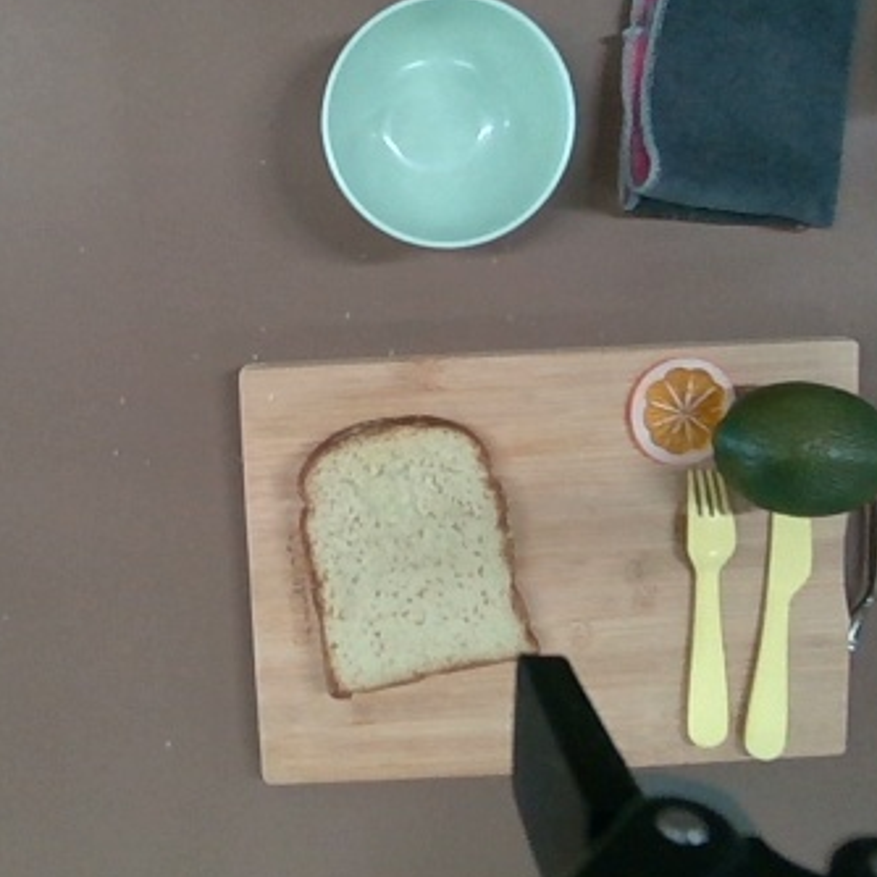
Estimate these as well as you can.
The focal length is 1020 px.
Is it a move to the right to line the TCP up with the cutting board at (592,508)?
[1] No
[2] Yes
[2]

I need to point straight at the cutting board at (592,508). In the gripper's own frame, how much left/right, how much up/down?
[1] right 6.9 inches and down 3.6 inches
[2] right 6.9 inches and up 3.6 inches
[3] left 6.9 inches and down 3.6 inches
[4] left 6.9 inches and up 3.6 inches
[1]

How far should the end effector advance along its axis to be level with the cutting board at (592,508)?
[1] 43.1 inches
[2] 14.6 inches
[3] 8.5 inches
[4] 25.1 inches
[2]

